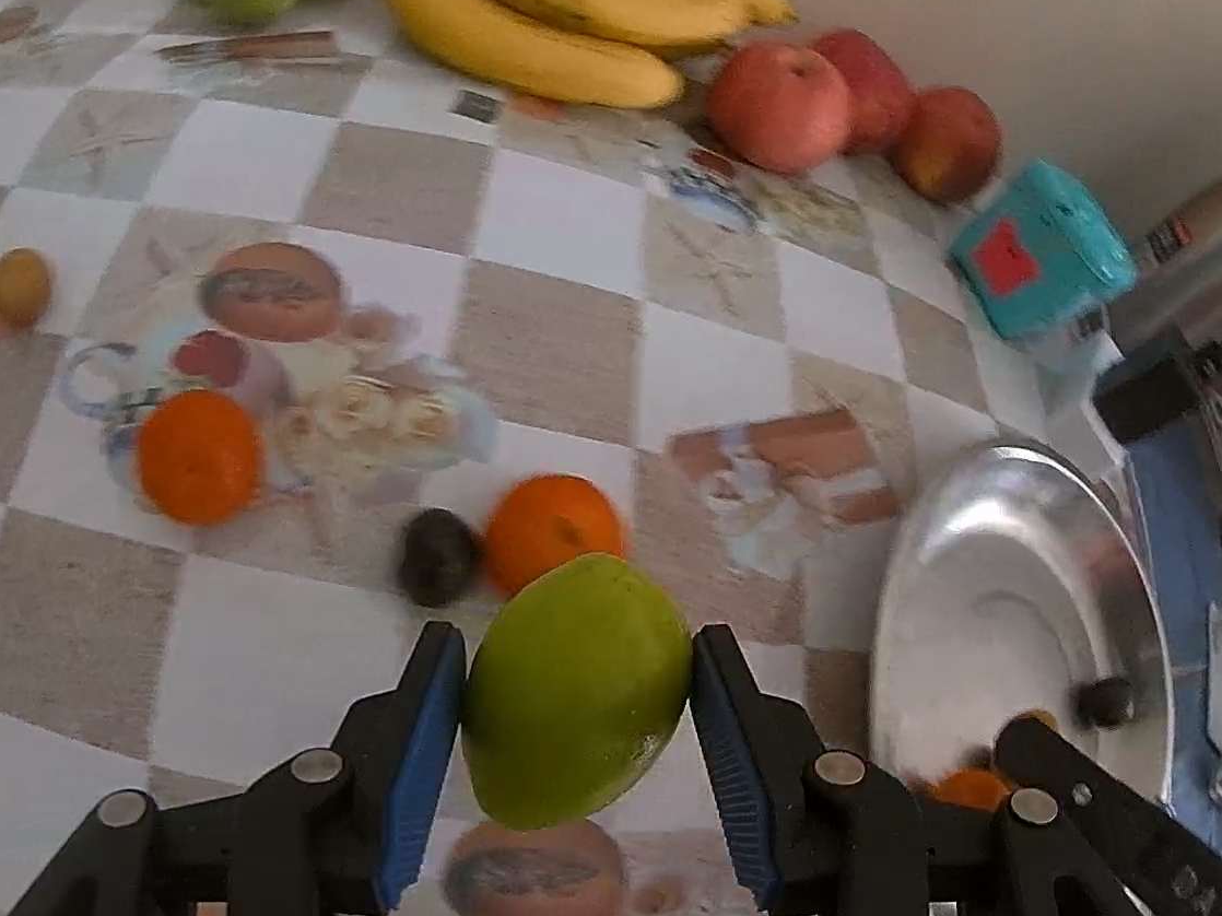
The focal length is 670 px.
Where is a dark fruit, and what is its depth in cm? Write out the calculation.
Pixel: (438, 549)
Edge pixels: (400, 552), (479, 565)
Size in the image = √((479 - 400)² + (565 - 552)²) = 80 px
True size ≈ 2.1 cm
Depth = focal length × true size / size in the image = 670 × 2.1 / 80 = 17.6 cm
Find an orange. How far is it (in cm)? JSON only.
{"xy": [202, 449], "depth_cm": 15.5}
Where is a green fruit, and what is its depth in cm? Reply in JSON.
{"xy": [578, 682], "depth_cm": 10.4}
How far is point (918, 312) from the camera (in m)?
0.308
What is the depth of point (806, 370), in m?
0.264
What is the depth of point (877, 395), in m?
0.272
